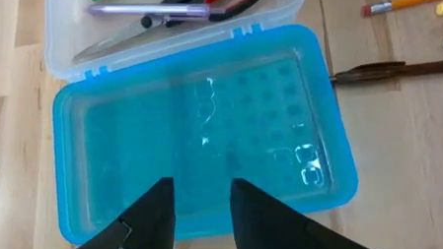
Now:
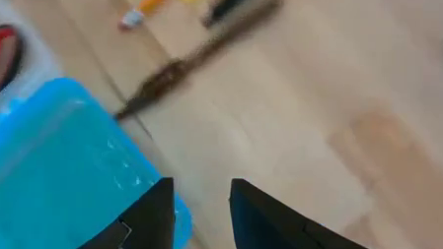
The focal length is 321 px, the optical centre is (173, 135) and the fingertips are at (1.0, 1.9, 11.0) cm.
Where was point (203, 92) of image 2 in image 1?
[408, 99]
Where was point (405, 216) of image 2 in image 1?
out of view
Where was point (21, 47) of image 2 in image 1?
out of view
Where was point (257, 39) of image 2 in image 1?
out of view
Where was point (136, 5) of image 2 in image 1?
out of view
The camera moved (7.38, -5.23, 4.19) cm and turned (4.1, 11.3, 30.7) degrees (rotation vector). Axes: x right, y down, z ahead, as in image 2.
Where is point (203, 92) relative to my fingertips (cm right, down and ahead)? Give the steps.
In image 1: (408, 99)
Lens distortion: small
Without the rotation = (408, 99) rotated by (-4.1, -11.3, -30.7) degrees = (284, 38)
Shift in x = 284 − 203 = 81 px
Pixels from centre = 284 − 173 = 111 px
Depth = (focal length × move right − pixels from centre × move ahead) ÷ shift = (321 × 7.38 − 111 × 4.19) ÷ 81 = (2368.98 − 465.09) ÷ 81 = 1903.89 ÷ 81 = 23.5 cm
Right of the camera = (x − centre x) × depth ÷ focal length = (203 − 173) × 23.5 ÷ 321 = 2.2 cm
Down from the camera = (y − centre y) × depth ÷ focal length = (92 − 135) × 23.5 ÷ 321 = -3.1 cm
Offset = (right, down, depth) − fingertips = (2.2, -3.1, 23.5) − (1.0, 1.9, 11.0) = (1.2, -5.0, 12.5) cm
Between the fingers? no
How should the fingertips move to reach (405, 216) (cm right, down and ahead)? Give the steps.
In image 1: out of view, so can't triangulate
Estimated depth ≈ 19.3 cm
Right of the camera ≈ 14.1 cm
Down from the camera ≈ 4.9 cm
Offset = (right, down, depth) − fingertips = (14.1, 4.9, 19.3) − (1.0, 1.9, 11.0) = (13.1, 3.0, 8.3) cm
Between the fingers? no
